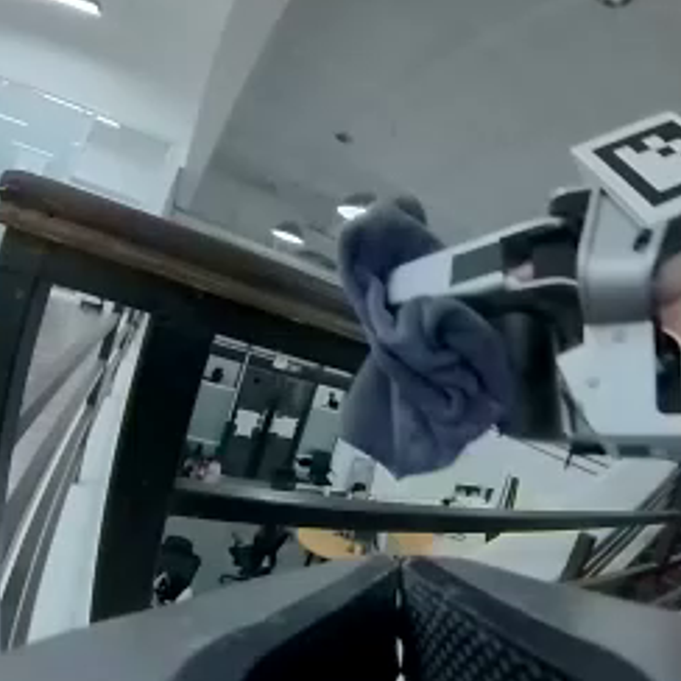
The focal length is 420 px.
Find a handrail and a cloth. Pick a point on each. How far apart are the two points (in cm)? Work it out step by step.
Handrail: pixel (166, 233), depth ≈ 34.5 cm
Cloth: pixel (425, 364), depth ≈ 20.8 cm
Offset across the image ≈ 24.7 cm
Depth offset = 34.5 − 20.8 = 13.7 cm
Distance = √(offset across the image² + depth offset²) = √(24.7² + 13.7²) = 28.2 cm
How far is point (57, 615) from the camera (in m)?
0.801
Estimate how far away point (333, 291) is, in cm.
44.0
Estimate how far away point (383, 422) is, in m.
0.231
